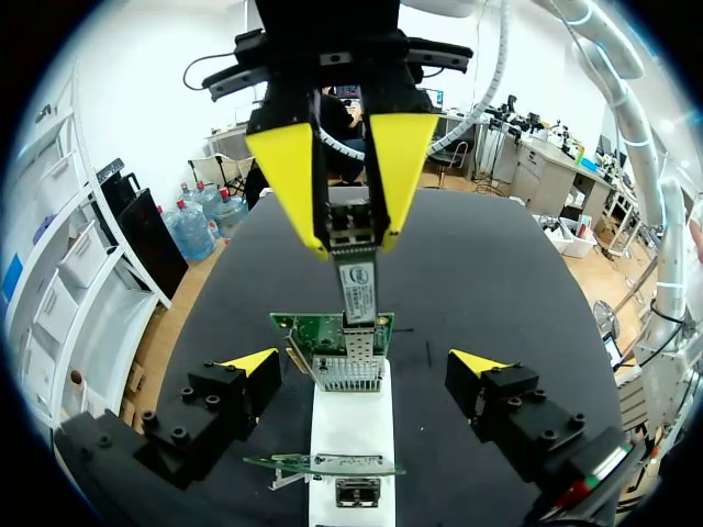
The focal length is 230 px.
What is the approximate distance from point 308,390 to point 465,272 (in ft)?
0.909

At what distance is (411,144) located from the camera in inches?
3.10

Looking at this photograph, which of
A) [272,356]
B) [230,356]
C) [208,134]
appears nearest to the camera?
[272,356]

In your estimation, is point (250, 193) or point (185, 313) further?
point (250, 193)

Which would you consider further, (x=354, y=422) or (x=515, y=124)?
(x=515, y=124)

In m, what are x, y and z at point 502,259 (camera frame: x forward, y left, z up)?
(0.356, -0.248, 0.016)

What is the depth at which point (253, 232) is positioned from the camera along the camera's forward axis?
420 millimetres

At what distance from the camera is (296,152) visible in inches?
3.06

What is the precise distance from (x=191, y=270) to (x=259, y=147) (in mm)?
1828

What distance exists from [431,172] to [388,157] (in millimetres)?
2673

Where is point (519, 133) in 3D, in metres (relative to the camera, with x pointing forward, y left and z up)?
(1.365, -1.322, 1.142)

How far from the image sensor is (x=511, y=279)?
12.76 inches

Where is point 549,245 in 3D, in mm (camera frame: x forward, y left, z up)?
(389, -418, 52)

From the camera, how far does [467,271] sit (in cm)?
33.7

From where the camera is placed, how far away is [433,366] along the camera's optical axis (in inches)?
9.31

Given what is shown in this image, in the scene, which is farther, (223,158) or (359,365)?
(223,158)

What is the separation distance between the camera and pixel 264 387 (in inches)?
3.36

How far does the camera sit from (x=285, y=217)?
0.449 meters

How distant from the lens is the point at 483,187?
7.165 ft

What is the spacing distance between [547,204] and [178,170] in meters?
3.260

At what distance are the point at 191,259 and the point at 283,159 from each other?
6.282 ft

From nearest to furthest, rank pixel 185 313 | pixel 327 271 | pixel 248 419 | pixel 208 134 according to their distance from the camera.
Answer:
pixel 248 419 < pixel 327 271 < pixel 185 313 < pixel 208 134
